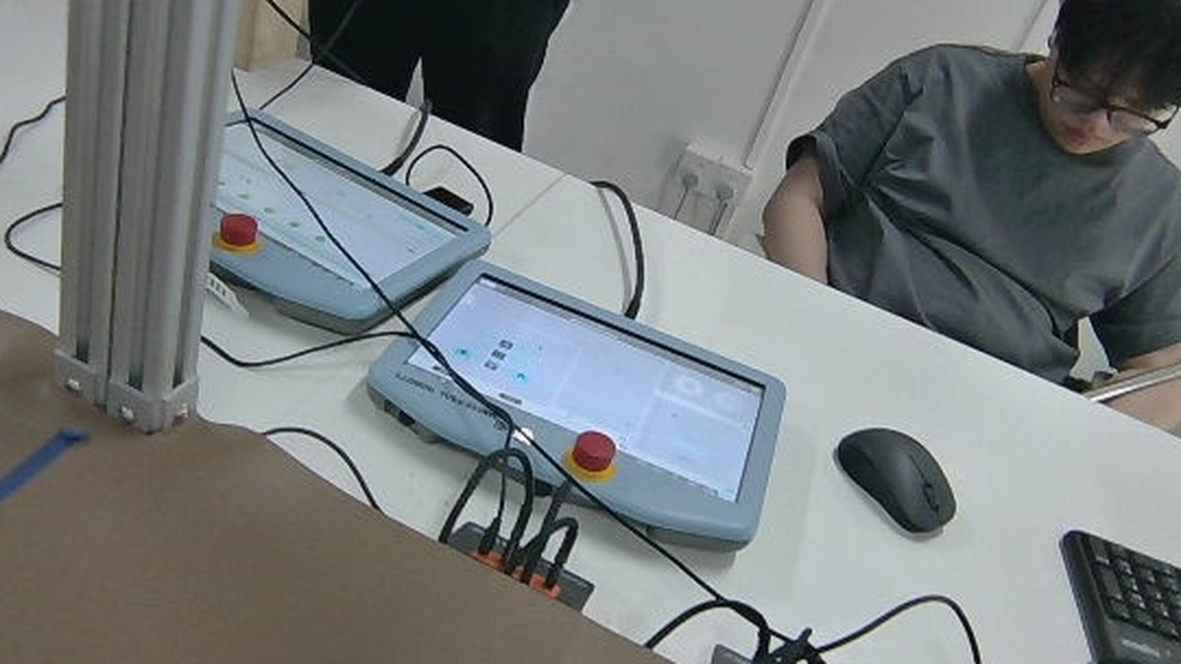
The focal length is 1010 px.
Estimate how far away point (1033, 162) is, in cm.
129.1
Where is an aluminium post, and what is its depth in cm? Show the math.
Pixel: (138, 112)
Edges: (65, 103), (224, 121)
Apparent size = √((224 - 65)² + (121 - 103)²) = 160 px
True size ≈ 6.8 cm
Distance = focal length · true size / apparent size = 1010 · 6.8 / 160 = 42.9 cm
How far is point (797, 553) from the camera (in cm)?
73.1
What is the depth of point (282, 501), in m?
0.497
